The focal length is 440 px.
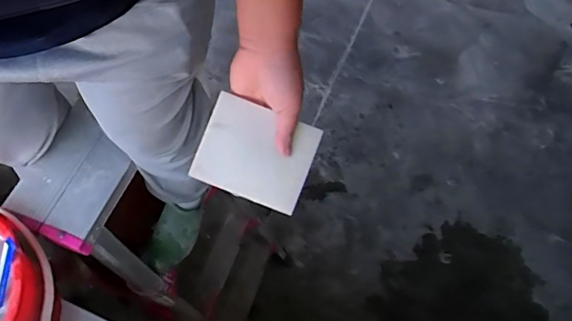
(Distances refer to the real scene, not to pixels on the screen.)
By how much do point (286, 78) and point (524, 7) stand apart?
8.006 feet

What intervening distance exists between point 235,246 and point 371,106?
1.022 metres

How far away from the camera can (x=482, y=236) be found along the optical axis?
1.889m

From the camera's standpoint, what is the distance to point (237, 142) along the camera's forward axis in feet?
1.551

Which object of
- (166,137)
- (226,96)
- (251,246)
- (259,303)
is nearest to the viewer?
(226,96)

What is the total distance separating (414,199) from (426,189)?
7.1 cm

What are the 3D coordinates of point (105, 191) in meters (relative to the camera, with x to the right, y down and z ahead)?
(-0.301, 0.052, 0.740)

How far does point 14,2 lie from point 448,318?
5.926ft

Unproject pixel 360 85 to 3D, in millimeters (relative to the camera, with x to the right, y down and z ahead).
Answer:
(350, -353, 2074)

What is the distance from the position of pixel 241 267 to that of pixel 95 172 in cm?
91.6

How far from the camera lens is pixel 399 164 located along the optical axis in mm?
1992

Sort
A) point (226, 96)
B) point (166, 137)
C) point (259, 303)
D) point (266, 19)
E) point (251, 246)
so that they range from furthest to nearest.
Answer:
point (259, 303), point (251, 246), point (166, 137), point (226, 96), point (266, 19)

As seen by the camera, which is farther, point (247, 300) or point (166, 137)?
point (247, 300)

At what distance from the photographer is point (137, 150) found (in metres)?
0.668

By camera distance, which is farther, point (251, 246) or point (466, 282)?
point (466, 282)

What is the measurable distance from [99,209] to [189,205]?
0.236 metres

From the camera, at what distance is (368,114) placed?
78.44 inches

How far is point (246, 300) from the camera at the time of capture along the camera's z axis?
5.245 feet

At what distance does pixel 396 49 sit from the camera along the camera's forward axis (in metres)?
2.275

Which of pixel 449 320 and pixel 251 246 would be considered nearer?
pixel 251 246

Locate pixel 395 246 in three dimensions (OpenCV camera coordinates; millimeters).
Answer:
(447, 352, 1800)

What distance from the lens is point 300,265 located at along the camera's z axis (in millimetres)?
1794

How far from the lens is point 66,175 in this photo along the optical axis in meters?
0.730
